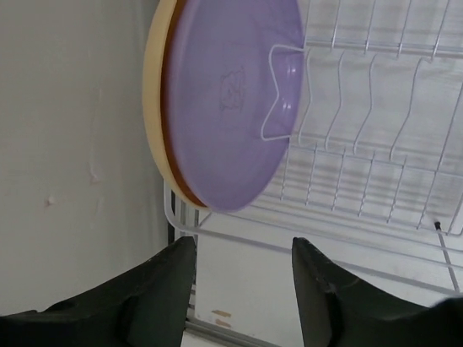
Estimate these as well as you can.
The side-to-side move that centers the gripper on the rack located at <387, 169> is 15.3 cm to the right.
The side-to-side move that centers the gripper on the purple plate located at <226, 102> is 1.6 cm to the left.
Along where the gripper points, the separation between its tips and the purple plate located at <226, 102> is 16.0 cm.
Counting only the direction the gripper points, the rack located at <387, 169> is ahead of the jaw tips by 17.7 cm.
